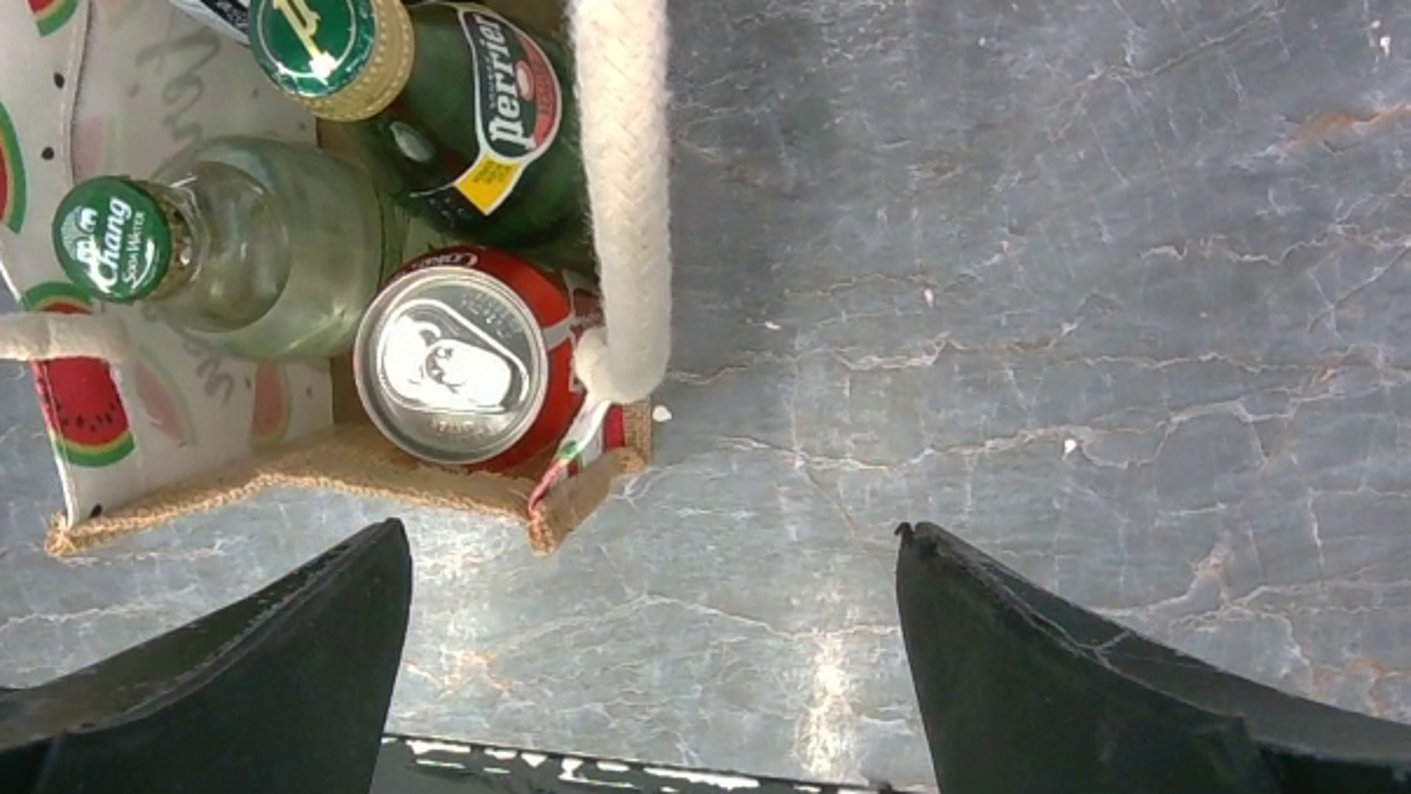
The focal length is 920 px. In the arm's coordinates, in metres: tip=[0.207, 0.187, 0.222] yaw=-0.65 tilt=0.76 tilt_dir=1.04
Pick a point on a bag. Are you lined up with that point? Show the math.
Bag: pixel (97, 80)
Where the gripper would land if lowered straight down: (715, 423)
Gap right in the image ≈ -0.160 m
Gap up in the image ≈ 0.102 m
Image right, in the arm's axes = (cos(yaw), sin(yaw)) = (cos(-0.65), sin(-0.65)) = (0.796, -0.605)
Image up, in the arm's axes = (-sin(yaw), cos(yaw)) = (0.605, 0.796)
Move = gap right * image right + gap up * image up = -0.160 * (0.796, -0.605) + 0.102 * (0.605, 0.796) = (-0.066, 0.178) m
Goal = tip + move = (0.207, 0.187) + (-0.066, 0.178) = (0.141, 0.365) m
Length of the move = sqrt((-0.066)^2 + 0.178^2) = 0.190 m
Lined up (within 0.02 m)? 0.190 >= 0.02, so no
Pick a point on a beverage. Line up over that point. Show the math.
Beverage: pixel (258, 244)
Where the gripper would land if lowered straight down: (715, 423)
Gap right in the image ≈ -0.108 m
Gap up in the image ≈ 0.058 m
Image right, in the arm's axes = (cos(yaw), sin(yaw)) = (cos(-0.65), sin(-0.65)) = (0.796, -0.605)
Image up, in the arm's axes = (-sin(yaw), cos(yaw)) = (0.605, 0.796)
Move = gap right * image right + gap up * image up = -0.108 * (0.796, -0.605) + 0.058 * (0.605, 0.796) = (-0.051, 0.112) m
Goal = tip + move = (0.207, 0.187) + (-0.051, 0.112) = (0.156, 0.299) m
Length of the move = sqrt((-0.051)^2 + 0.112^2) = 0.123 m
Lined up already (within 0.02 m)? 0.123 >= 0.02, so no
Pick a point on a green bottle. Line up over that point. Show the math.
Green bottle: pixel (457, 104)
Where the gripper would land if lowered straight down: (715, 423)
Gap right in the image ≈ -0.053 m
Gap up in the image ≈ 0.088 m
Image right, in the arm's axes = (cos(yaw), sin(yaw)) = (cos(-0.65), sin(-0.65)) = (0.796, -0.605)
Image up, in the arm's axes = (-sin(yaw), cos(yaw)) = (0.605, 0.796)
Move = gap right * image right + gap up * image up = -0.053 * (0.796, -0.605) + 0.088 * (0.605, 0.796) = (0.011, 0.102) m
Goal = tip + move = (0.207, 0.187) + (0.011, 0.102) = (0.218, 0.289) m
Length of the move = sqrt(0.011^2 + 0.102^2) = 0.103 m
Lined up already (within 0.02 m)? 0.103 >= 0.02, so no
